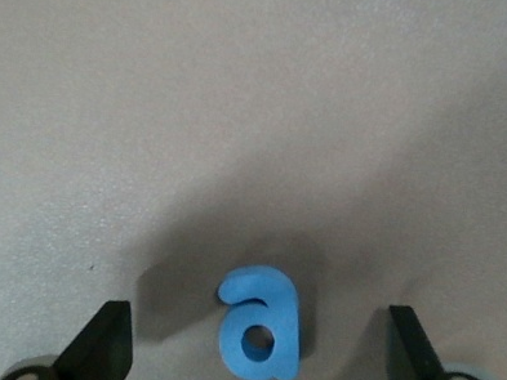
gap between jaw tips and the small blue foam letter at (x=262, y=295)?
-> 2.6 cm
